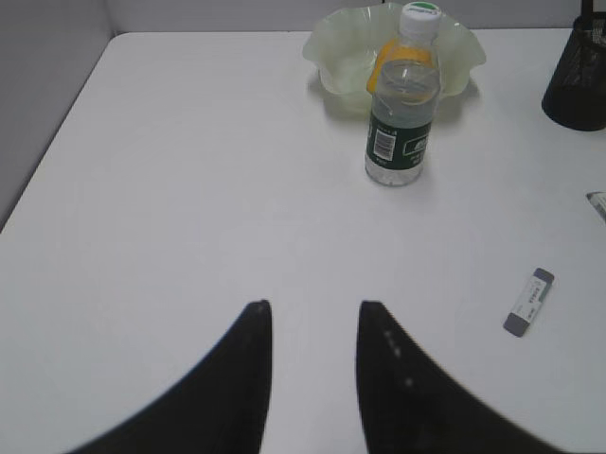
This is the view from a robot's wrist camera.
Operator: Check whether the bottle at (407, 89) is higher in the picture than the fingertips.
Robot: Yes.
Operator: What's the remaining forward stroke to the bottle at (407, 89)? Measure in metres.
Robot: Looks like 0.307 m.
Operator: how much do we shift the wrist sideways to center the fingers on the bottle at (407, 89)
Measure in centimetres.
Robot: 8.4 cm right.
